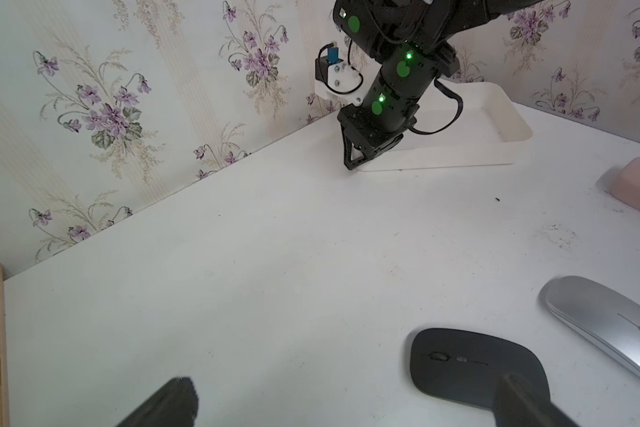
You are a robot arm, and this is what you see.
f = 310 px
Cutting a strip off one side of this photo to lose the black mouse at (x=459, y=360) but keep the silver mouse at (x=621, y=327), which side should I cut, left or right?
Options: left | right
left
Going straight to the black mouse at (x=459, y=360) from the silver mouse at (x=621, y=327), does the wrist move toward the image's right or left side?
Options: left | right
left
